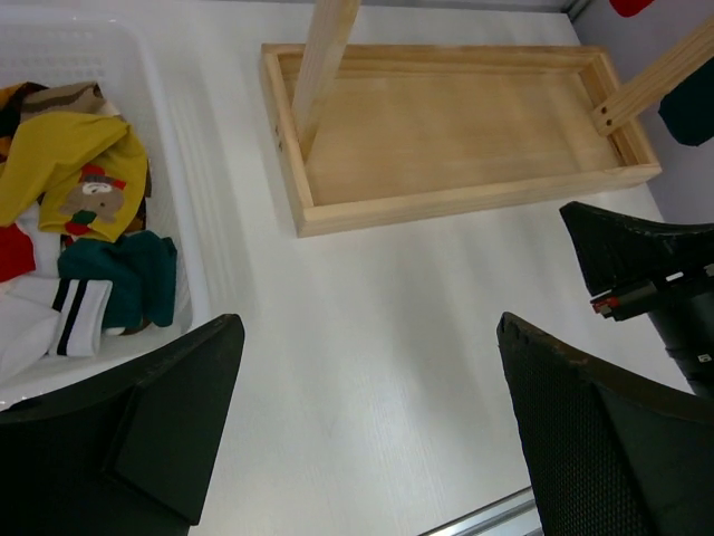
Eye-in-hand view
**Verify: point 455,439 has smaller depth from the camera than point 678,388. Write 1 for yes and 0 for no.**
1

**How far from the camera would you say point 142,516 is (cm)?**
8.7 centimeters

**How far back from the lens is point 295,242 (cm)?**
51.1 centimeters

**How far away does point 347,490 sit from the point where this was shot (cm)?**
44.3 centimeters

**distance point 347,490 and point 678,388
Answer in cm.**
49.3 centimeters

